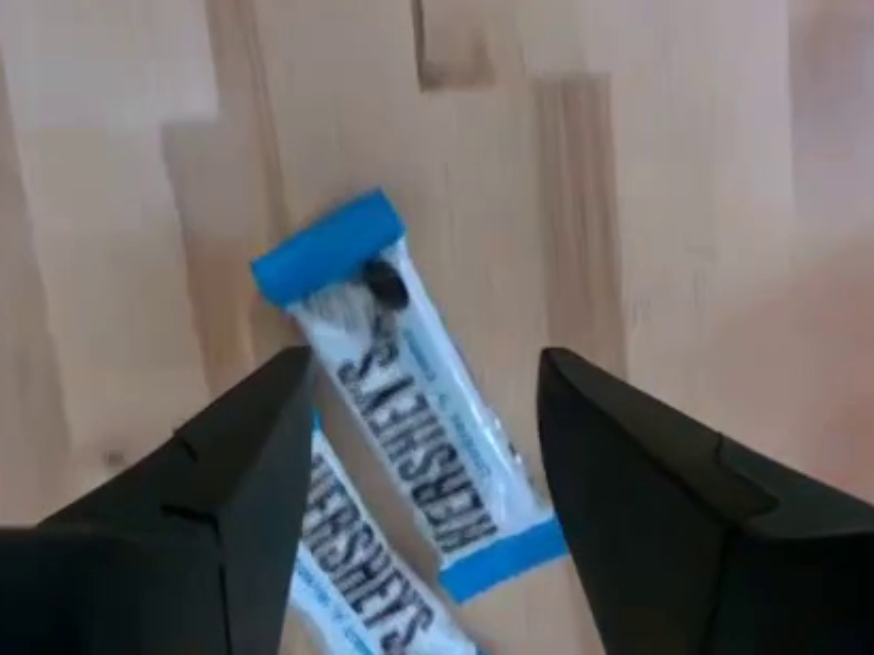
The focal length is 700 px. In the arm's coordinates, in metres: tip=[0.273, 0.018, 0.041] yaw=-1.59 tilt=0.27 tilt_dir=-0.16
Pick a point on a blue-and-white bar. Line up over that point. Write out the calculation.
Blue-and-white bar: at (408, 408)
Going straight down, the gripper lands at: (418, 336)
Gap right in the picture ≈ -0.003 m
Gap up in the picture ≈ -0.016 m
Picture right, in the arm's axes = (cos(yaw), sin(yaw)) = (cos(-1.59), sin(-1.59)) = (-0.019, -1.000)
Picture up, in the arm's axes = (-sin(yaw), cos(yaw)) = (1.000, -0.019)
Move = gap right × picture right + gap up × picture up = -0.003 × (-0.019, -1.000) + (-0.016) × (1.000, -0.019) = (-0.016, 0.003) m
Target = tip + move = (0.273, 0.018) + (-0.016, 0.003) = (0.257, 0.021) m
Length of the move = √((-0.016)² + 0.003²) = 0.016 m
Lined up already (within 0.02 m)? 0.016 < 0.02, so yes
